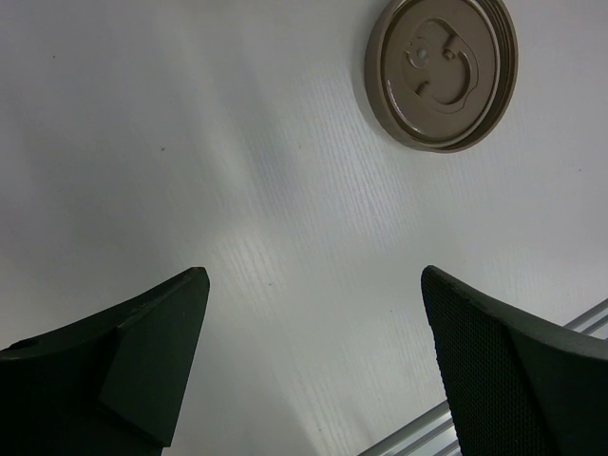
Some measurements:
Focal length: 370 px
Guess how far pixel (429,358) is from the lens. Answer in a sentence. Answer: Pixel (429,358) is at a depth of 32.8 centimeters.
Do you think pixel (330,370) or pixel (277,70) is closer to the camera? Answer in a sentence. Answer: Checking pixel (330,370) against pixel (277,70), the one with less depth is pixel (277,70).
Is distance camera to pixel (209,367) smaller than 20 centimeters? Answer yes or no. Answer: No
Tell me the distance between pixel (429,358) and pixel (277,70). Answer in a sentence. Answer: The actual distance between pixel (429,358) and pixel (277,70) is close to 26.7 centimeters.
So how far away from us is pixel (332,301) in this picture? Answer in a sentence. Answer: The distance from the camera to pixel (332,301) comes out to 28.1 centimeters.
Report the point-to-point distance between pixel (209,367) and pixel (332,301). Answer in a sentence. Answer: The segment joining pixel (209,367) and pixel (332,301) has a length of 10.0 centimeters.
Camera distance of pixel (200,426)? Answer in a sentence. Answer: The depth of pixel (200,426) is 26.8 centimeters.
Can you tell how far pixel (465,64) is from the camera? Answer in a sentence. Answer: The z-distance from the camera to pixel (465,64) is 26.7 centimeters.
